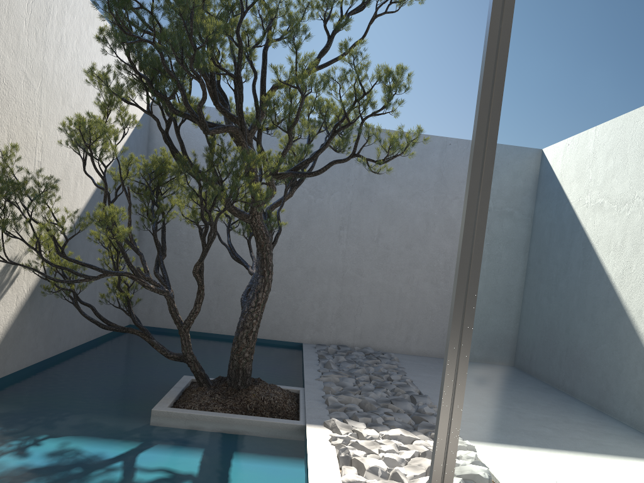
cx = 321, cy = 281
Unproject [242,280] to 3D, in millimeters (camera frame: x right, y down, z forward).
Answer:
(-985, -21, 6887)

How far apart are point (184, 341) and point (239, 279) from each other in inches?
118

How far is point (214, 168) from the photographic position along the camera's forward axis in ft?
11.5

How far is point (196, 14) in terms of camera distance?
2.69 metres

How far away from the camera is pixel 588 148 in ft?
3.49

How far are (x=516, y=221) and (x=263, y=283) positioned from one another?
3008 millimetres

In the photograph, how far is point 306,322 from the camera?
695 cm

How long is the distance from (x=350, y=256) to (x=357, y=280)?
12.2 inches

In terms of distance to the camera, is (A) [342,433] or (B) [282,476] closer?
(B) [282,476]

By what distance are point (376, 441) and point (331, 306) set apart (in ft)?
11.9

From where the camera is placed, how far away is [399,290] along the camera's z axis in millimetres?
6976

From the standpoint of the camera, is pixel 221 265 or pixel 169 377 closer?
pixel 169 377

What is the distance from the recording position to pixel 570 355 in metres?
1.08

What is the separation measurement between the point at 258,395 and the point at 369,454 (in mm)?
1074

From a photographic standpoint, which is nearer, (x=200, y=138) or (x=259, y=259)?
(x=259, y=259)

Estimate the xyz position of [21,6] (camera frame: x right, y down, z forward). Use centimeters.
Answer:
(-195, -179, 361)

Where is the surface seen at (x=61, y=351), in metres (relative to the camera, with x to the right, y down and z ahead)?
(-2.29, 0.61, 4.88)

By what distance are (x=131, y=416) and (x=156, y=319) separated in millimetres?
3457

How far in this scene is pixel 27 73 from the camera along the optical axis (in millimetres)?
3786

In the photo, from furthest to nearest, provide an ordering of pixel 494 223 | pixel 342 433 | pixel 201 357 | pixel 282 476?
pixel 201 357 > pixel 342 433 > pixel 282 476 > pixel 494 223

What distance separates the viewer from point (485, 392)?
1.08 metres

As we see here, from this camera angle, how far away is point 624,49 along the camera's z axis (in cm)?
106

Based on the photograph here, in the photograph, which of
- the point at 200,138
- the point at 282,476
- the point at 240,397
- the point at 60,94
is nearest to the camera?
the point at 282,476
